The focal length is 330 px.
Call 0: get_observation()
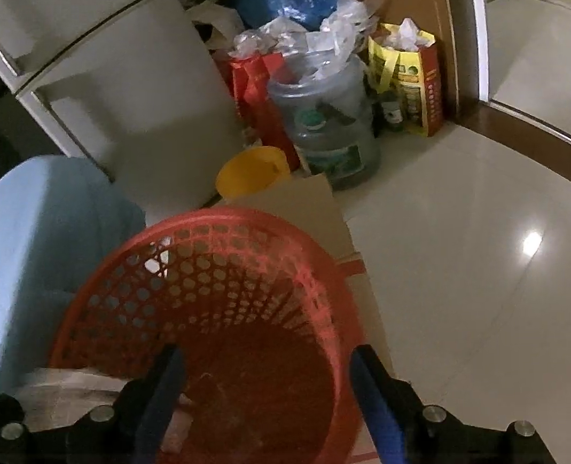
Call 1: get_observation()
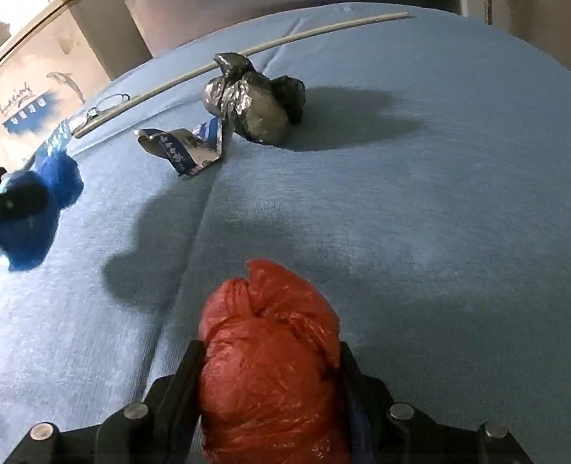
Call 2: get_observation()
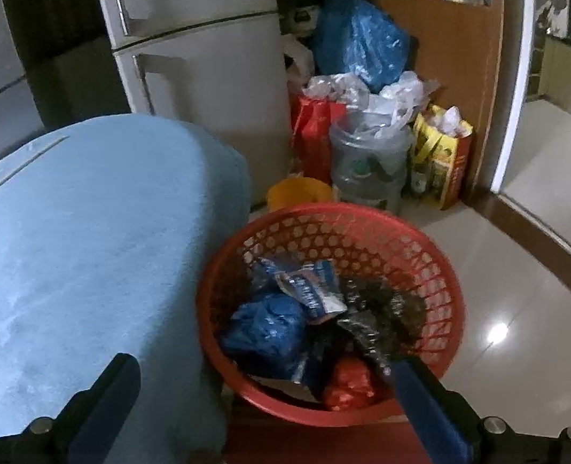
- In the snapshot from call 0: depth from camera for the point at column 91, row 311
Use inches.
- Close to 9.3 inches.
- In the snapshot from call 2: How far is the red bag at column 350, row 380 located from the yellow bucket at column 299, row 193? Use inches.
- Roughly 31.6 inches.
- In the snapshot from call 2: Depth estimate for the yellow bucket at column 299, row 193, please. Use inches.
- Approximately 40.2 inches.
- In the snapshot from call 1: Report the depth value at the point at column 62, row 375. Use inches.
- 6.6 inches from the camera.
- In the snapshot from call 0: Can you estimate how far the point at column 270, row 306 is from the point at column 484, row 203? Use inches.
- ~31.2 inches
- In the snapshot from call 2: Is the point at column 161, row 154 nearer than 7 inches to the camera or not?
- No.
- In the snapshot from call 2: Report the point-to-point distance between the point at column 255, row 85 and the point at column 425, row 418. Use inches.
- Best guess: 41.2 inches.
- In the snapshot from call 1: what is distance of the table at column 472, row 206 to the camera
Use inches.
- The camera is 6.8 inches from the table at column 472, row 206.
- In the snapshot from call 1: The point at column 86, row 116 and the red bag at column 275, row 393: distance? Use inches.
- They're about 21.8 inches apart.
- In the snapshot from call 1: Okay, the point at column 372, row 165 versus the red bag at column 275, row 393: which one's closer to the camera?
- The red bag at column 275, row 393, by the look of it.
